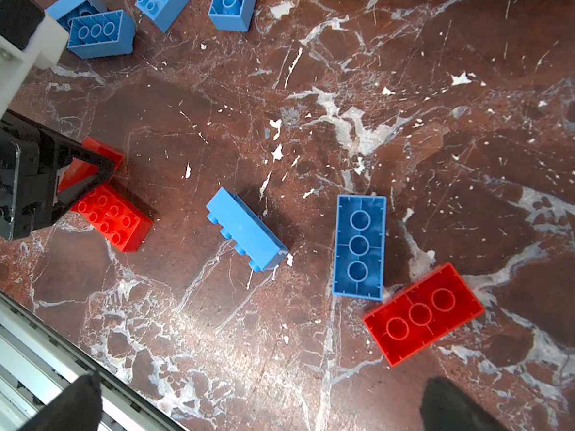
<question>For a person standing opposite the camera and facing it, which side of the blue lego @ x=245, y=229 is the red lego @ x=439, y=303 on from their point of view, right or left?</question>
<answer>Left.</answer>
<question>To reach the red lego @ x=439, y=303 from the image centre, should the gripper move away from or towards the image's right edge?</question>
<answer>Towards.</answer>
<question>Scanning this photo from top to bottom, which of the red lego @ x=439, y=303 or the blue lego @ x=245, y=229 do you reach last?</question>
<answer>The red lego.</answer>
